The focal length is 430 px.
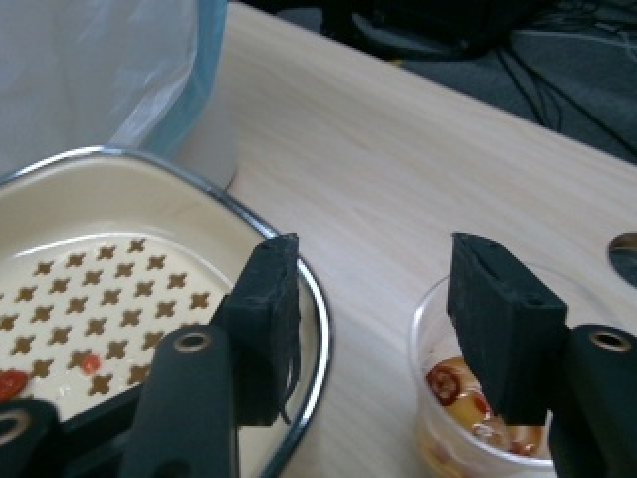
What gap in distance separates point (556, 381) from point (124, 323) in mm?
127

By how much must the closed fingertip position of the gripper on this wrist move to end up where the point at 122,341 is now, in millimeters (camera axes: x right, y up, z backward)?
(-76, -26, -27)

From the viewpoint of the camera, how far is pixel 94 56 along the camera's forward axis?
0.607 feet

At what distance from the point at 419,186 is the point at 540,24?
1.865 m

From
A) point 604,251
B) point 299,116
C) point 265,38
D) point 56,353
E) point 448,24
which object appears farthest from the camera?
point 448,24

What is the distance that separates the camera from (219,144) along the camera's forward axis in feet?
1.004

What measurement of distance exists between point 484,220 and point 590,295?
0.080 metres

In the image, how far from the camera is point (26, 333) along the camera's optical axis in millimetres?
142

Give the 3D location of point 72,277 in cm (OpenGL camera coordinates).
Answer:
(-8.6, -1.4, -15.5)

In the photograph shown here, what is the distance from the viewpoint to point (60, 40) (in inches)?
6.84

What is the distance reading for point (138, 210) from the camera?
163 millimetres

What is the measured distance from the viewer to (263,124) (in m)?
0.381

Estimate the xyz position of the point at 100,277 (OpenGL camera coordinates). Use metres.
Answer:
(-0.076, -0.014, -0.155)

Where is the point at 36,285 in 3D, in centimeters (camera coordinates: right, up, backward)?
(-9.8, -1.6, -15.4)

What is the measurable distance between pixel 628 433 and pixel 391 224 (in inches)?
9.87

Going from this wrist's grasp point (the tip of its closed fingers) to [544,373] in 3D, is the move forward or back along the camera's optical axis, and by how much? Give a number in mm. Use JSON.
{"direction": "back", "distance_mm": 42}

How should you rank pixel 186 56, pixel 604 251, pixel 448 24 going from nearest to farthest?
1. pixel 186 56
2. pixel 604 251
3. pixel 448 24

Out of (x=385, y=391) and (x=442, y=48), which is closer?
(x=385, y=391)

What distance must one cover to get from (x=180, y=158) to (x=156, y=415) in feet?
0.762

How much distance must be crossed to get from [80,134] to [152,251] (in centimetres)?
8.0

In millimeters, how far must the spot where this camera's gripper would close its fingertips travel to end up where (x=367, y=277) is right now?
160

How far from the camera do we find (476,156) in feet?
1.095

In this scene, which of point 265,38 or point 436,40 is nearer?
point 265,38

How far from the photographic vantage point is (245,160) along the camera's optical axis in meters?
0.352

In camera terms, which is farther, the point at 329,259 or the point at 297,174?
the point at 297,174

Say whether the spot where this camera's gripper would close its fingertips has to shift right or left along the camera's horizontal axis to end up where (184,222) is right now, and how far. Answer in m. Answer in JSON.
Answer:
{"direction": "left", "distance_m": 0.061}

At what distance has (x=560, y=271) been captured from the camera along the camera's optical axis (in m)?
0.259
